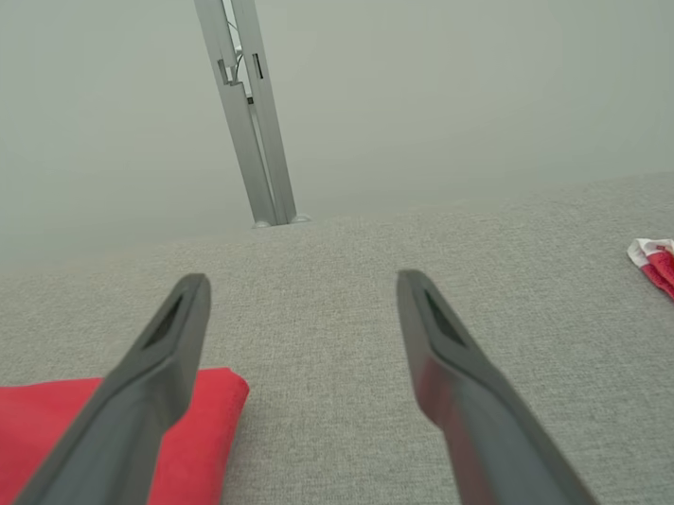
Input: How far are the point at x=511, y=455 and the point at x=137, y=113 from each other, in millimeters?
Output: 755
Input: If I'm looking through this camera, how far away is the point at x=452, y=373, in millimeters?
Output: 82
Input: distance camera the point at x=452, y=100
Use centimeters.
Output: 69.2
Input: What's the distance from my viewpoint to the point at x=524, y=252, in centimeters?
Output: 36.3
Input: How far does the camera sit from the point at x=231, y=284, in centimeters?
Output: 37.2
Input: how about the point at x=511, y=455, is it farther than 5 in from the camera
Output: No
